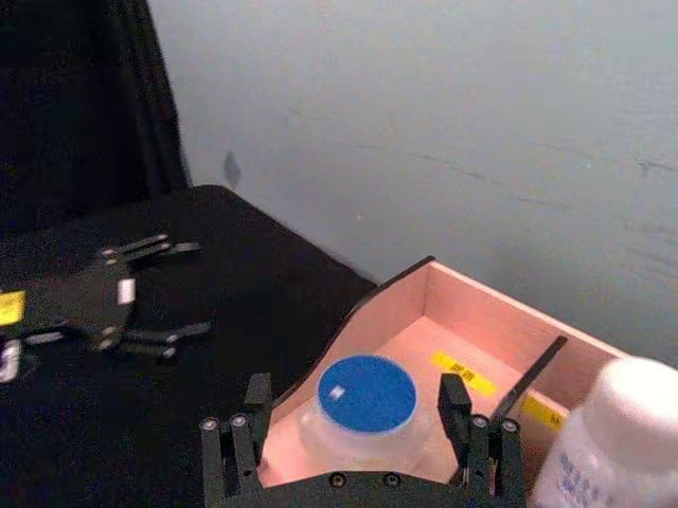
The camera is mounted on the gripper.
What distance separates the surface at column 627, row 61 from the camera?
[A] 549 millimetres
[B] 251 millimetres
[C] 114 millimetres
[B] 251 millimetres
What's the spatial distance between the surface at column 323, row 46 and the surface at column 599, row 207?
[A] 49 millimetres
[B] 171 millimetres
[C] 319 millimetres
[D] 91 millimetres
[C] 319 millimetres
Give me the range from the camera to the surface at column 323, row 46.
[A] 1599 millimetres
[B] 450 millimetres
[C] 3014 millimetres
[D] 849 millimetres
[B] 450 millimetres
From the camera, how far is the surface at column 448, row 477?
[A] 236 millimetres
[B] 342 millimetres
[C] 494 millimetres
[D] 715 millimetres
[A] 236 millimetres
